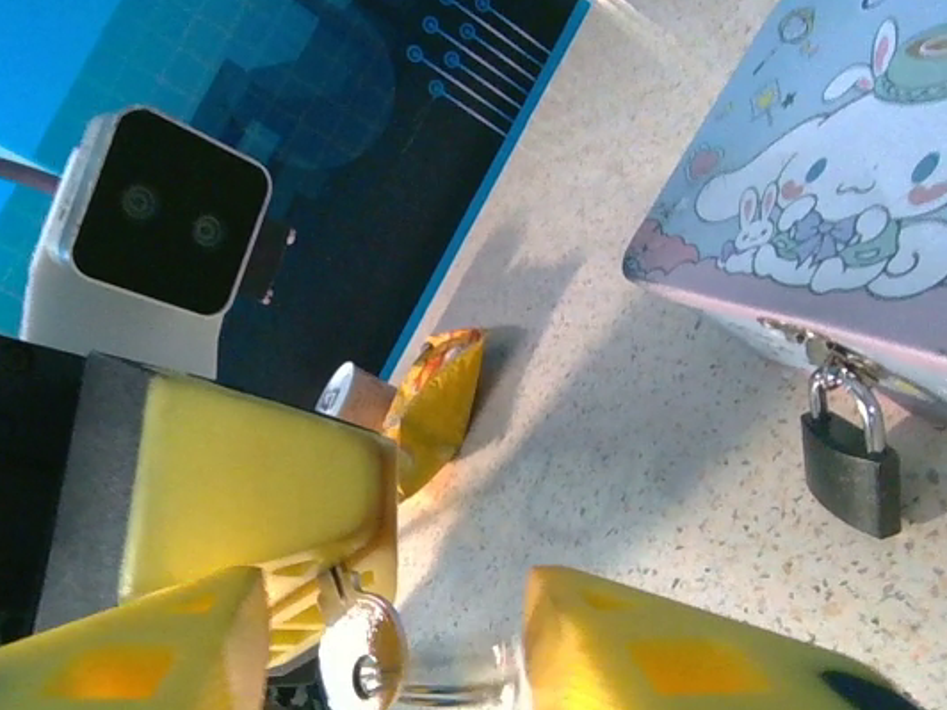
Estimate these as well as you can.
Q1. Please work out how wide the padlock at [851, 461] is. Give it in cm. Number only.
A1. 2.5

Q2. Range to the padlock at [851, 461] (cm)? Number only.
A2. 19.8

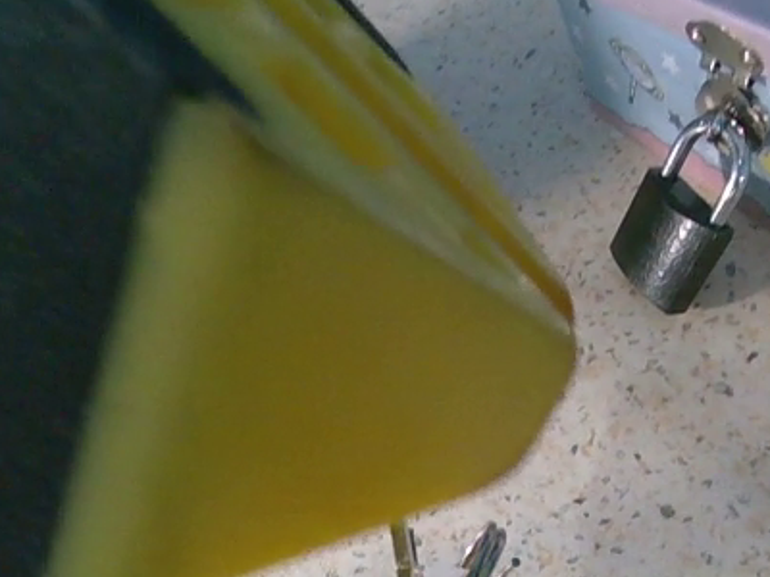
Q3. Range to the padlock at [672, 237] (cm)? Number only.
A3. 20.0

